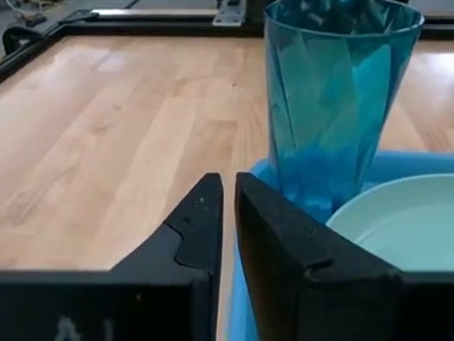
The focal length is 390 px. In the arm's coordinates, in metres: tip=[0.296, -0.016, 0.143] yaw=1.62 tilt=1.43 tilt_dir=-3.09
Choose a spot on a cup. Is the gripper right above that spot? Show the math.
Cup: pixel (346, 22)
Spot straight below the gripper: below the image
Gap right in the image: about 0.096 m
Gap up in the image: about 0.181 m
Image right, in the arm's axes = (cos(yaw), sin(yaw)) = (cos(1.62), sin(1.62)) = (-0.049, 0.999)
Image up, in the arm's axes = (-sin(yaw), cos(yaw)) = (-0.999, -0.049)
Move = gap right * image right + gap up * image up = 0.096 * (-0.049, 0.999) + 0.181 * (-0.999, -0.049) = (-0.186, 0.087) m
Goal = tip + move = (0.296, -0.016) + (-0.186, 0.087) = (0.110, 0.071) m
Length of the move = sqrt((-0.186)^2 + 0.087^2) = 0.205 m
Lined up (within 0.02 m)? 0.205 >= 0.02, so no
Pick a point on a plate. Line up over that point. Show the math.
Plate: pixel (436, 222)
Spot straight below the gripper: below the image
Gap right in the image: about 0.160 m
Gap up in the image: about 0.124 m
Image right, in the arm's axes = (cos(yaw), sin(yaw)) = (cos(1.62), sin(1.62)) = (-0.049, 0.999)
Image up, in the arm's axes = (-sin(yaw), cos(yaw)) = (-0.999, -0.049)
Move = gap right * image right + gap up * image up = 0.160 * (-0.049, 0.999) + 0.124 * (-0.999, -0.049) = (-0.132, 0.154) m
Goal = tip + move = (0.296, -0.016) + (-0.132, 0.154) = (0.164, 0.138) m
Length of the move = sqrt((-0.132)^2 + 0.154^2) = 0.203 m
Lined up to begin with (within 0.02 m)? 0.203 >= 0.02, so no
